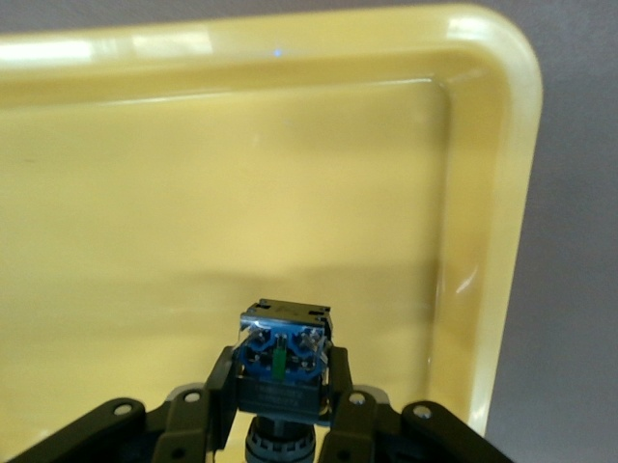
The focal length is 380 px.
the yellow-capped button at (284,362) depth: 14.2 cm
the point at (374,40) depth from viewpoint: 13.9 cm
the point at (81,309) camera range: 20.0 cm
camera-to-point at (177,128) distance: 16.6 cm
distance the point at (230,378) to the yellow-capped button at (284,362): 2.1 cm
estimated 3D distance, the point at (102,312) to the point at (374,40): 18.9 cm
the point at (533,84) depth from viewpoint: 14.1 cm
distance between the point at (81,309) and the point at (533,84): 23.8 cm
